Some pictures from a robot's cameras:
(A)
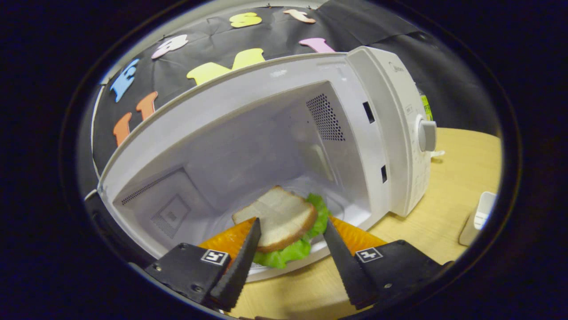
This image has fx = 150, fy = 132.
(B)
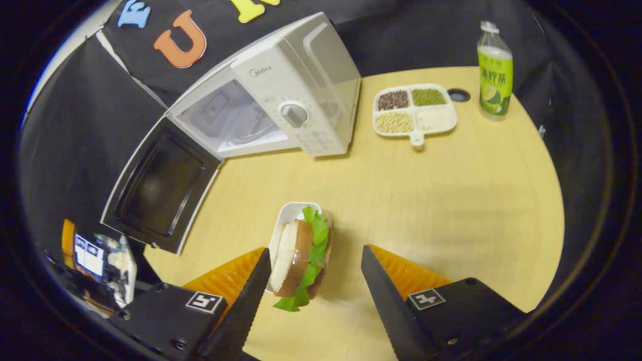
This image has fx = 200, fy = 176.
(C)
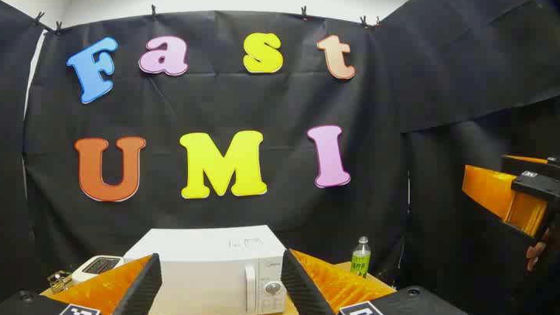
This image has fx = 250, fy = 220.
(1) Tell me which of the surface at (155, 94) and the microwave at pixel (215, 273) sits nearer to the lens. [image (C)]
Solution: The microwave at pixel (215, 273) is closer.
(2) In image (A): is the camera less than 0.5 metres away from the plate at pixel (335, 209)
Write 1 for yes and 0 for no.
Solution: 1
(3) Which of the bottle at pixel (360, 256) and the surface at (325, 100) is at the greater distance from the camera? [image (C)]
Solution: The surface at (325, 100) is the farther one.
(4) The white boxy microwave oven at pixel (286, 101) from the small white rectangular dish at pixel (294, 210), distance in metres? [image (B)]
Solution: The distance is about 0.175 metres.
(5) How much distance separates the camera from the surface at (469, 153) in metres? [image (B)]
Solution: The depth is 0.236 metres.
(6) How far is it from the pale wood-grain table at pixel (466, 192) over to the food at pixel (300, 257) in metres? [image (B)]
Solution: Roughly 0.227 metres.
